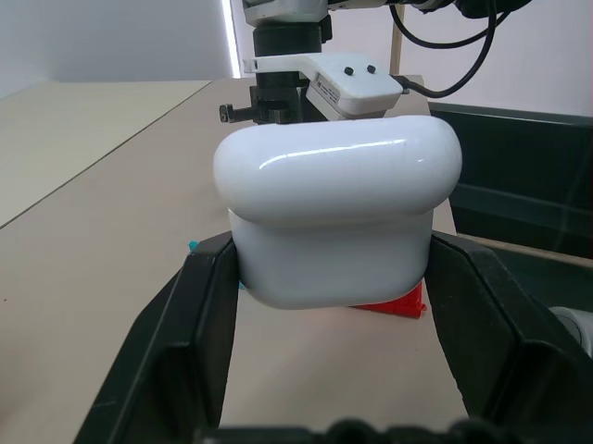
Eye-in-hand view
Estimate depth: the spot at (82, 166). Measure in cm. Use a full sentence.

The spot at (82, 166) appears at a camera distance of 39.9 cm.

Which one is closer to the lens, the spot at (288, 30) or the spot at (207, 260), in this image? Use a full sentence.

Of the spot at (288, 30) and the spot at (207, 260), the lower depth value goes to the spot at (207, 260).

Say the depth of the spot at (412, 227). Measure in cm. Use a full sentence.

The camera is separated from the spot at (412, 227) by 8.4 cm.

